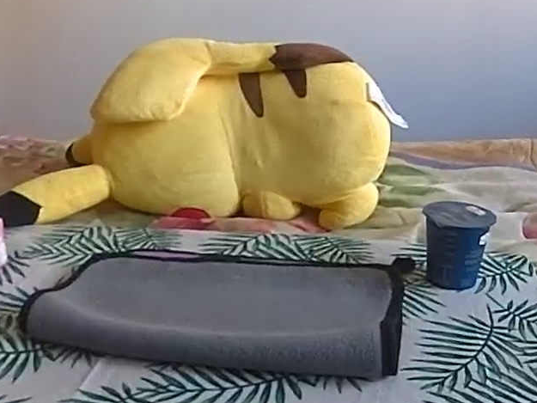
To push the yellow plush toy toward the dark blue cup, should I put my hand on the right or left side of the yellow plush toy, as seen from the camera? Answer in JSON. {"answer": "left"}
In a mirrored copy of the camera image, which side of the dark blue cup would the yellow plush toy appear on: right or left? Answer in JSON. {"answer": "right"}
